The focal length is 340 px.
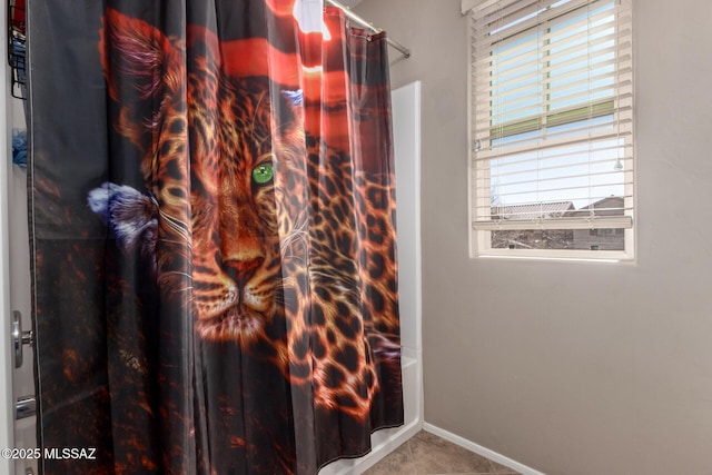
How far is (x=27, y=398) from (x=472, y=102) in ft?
5.83

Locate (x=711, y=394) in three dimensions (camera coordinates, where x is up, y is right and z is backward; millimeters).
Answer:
(-473, 1072, -1021)

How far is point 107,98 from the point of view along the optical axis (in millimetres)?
845

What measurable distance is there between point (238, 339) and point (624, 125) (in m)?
1.48

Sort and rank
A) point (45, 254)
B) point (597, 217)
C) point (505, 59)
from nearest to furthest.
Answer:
point (45, 254), point (597, 217), point (505, 59)

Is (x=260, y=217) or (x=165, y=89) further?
(x=260, y=217)

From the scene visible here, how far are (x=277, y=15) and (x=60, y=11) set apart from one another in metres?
0.58

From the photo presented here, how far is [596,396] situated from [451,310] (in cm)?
61

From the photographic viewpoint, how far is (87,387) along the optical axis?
0.82 meters

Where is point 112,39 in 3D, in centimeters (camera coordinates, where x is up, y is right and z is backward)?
(49, -61, -84)

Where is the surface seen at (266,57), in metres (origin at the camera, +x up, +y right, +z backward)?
(0.55, -0.28, -1.04)

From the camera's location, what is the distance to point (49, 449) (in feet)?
2.47

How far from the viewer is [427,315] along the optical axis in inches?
66.9

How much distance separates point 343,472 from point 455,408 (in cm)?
59

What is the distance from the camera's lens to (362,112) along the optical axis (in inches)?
59.4

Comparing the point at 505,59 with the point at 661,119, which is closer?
the point at 661,119

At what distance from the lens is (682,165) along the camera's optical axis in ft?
3.48

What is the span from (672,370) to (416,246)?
1025 mm

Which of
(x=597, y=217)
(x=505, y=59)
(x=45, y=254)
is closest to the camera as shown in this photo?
(x=45, y=254)

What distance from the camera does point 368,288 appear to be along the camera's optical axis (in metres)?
1.50

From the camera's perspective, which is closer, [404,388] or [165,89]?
[165,89]

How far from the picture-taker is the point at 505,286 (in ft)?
4.72

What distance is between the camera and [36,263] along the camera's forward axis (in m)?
0.74
